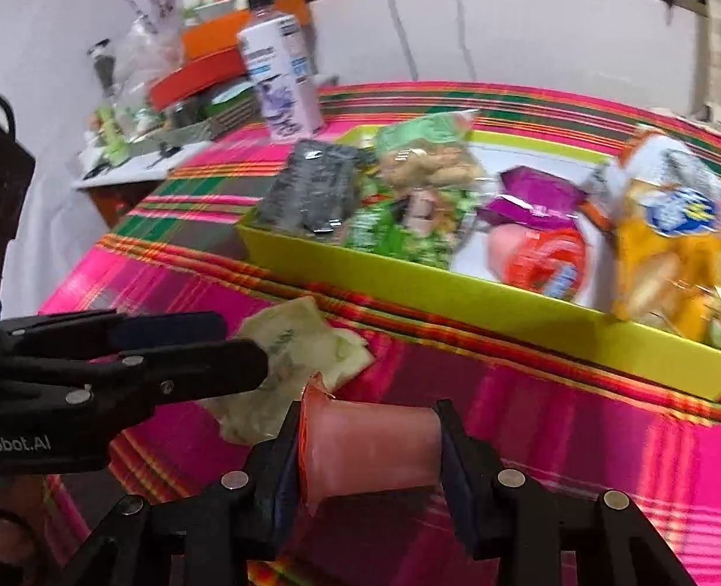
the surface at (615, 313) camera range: 0.101 metres
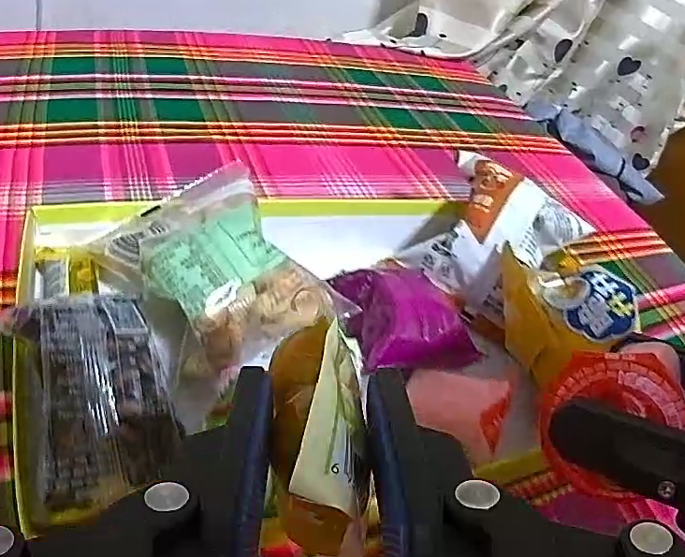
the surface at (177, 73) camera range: 0.429 metres
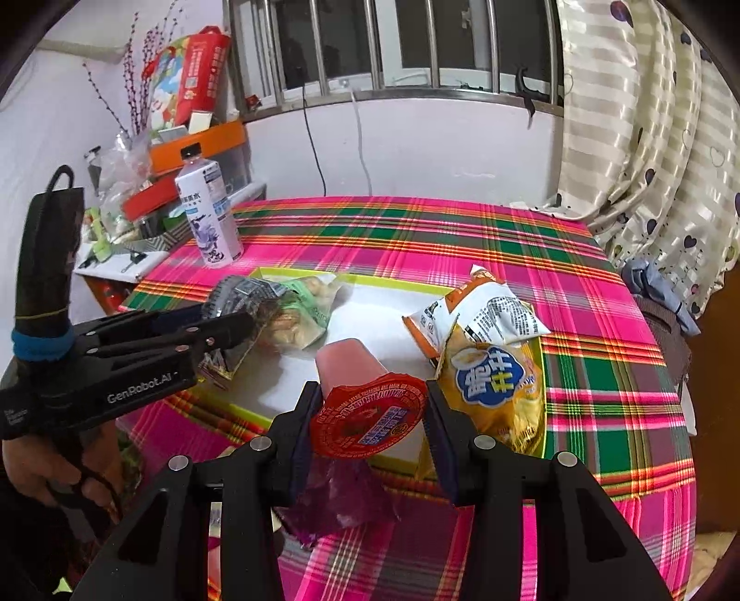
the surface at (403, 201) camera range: 0.495 metres
